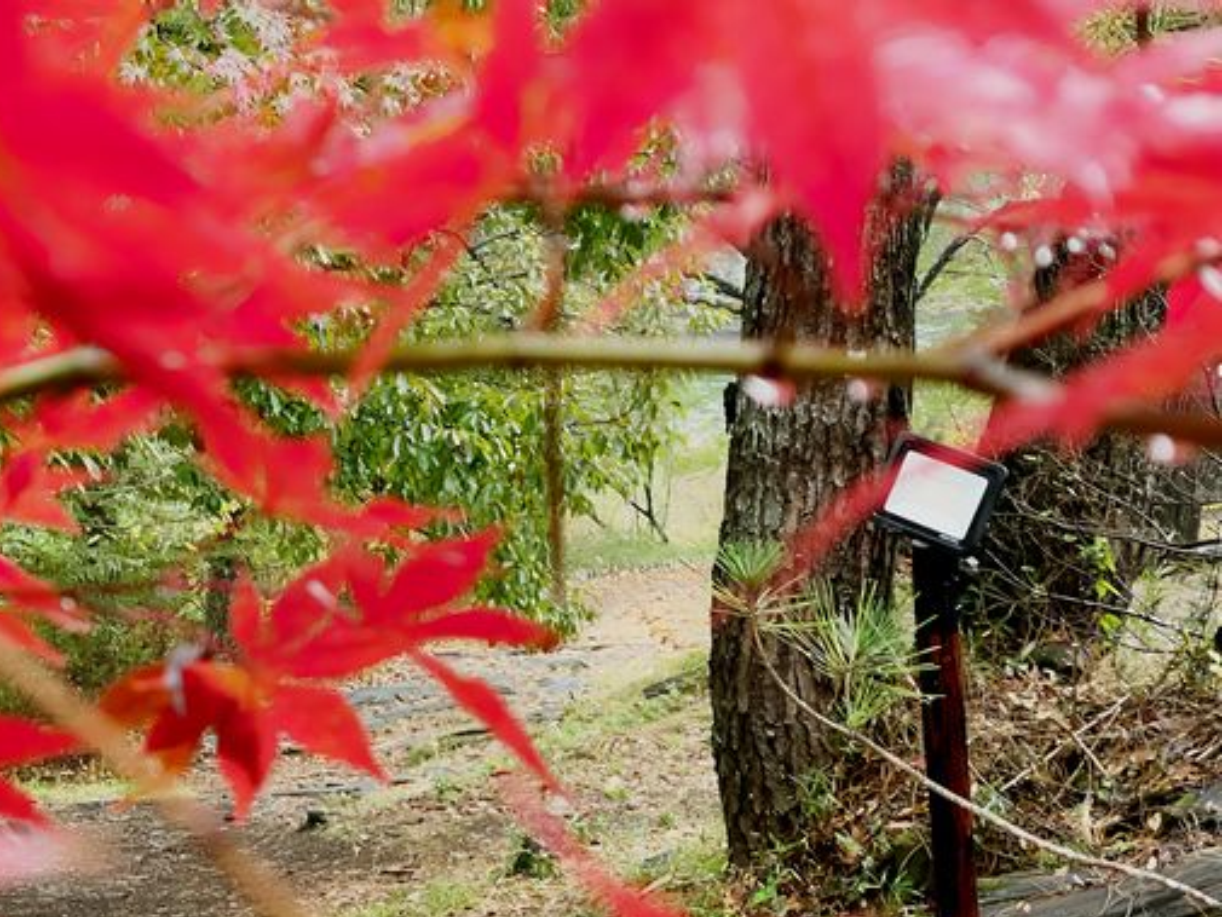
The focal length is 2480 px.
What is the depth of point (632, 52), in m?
1.882
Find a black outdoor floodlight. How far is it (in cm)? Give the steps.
Pixel: (940, 494)
Edge pixels: (889, 477), (990, 511)
Span in pixels = sqrt((990 - 889)**2 + (511 - 477)**2) = 107 px
Real span ~ 16.9 cm
Depth = focal length * real span / span in pixels = 2480 * 16.9 / 107 = 391.7 cm
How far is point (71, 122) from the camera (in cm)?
178.1
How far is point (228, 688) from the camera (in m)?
2.179
